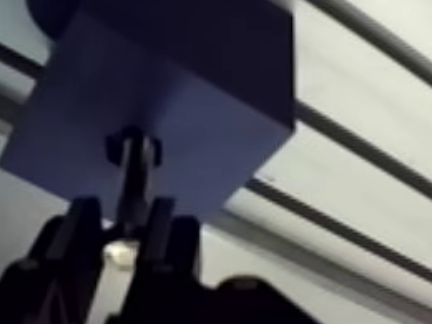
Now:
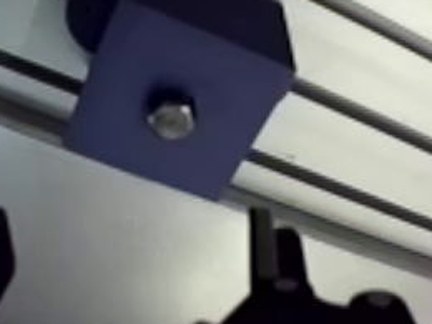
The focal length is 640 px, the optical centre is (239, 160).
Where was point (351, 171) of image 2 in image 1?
[338, 205]
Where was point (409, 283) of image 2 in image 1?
[380, 322]
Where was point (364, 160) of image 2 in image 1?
[356, 196]
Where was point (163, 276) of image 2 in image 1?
[111, 278]
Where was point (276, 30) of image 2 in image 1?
[278, 59]
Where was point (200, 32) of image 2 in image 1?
[177, 65]
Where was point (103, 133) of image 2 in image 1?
[45, 159]
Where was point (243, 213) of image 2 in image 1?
[208, 232]
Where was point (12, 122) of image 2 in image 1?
out of view
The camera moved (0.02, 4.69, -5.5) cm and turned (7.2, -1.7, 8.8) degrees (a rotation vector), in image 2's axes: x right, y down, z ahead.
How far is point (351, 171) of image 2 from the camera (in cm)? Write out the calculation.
In image 1: (338, 205)
Lens distortion: small
With the camera's turn undone = (338, 205) rotated by (-7.2, 1.7, -8.8) degrees = (371, 269)
Shift in y = 269 - 171 = 98 px
Pixels from centre = 269 - 160 = 109 px
Depth = (focal length * move down - pixels from centre * move ahead) / shift = (640 * 4.69 - 109 * (-5.5)) / 98 = (3001.6 - (-599.5)) / 98 = 3601.1 / 98 = 36.7 cm
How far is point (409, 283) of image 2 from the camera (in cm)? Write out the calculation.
In image 1: (380, 322)
Lens distortion: too large to triangulate
Depth by eye ~ 40.3 cm
